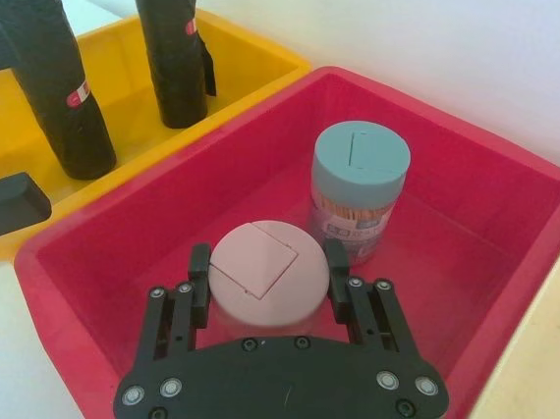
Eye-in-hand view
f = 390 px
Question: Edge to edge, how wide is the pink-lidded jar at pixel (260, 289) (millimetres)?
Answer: 49 millimetres.

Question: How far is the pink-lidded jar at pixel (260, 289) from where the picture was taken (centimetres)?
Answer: 15.5 centimetres.

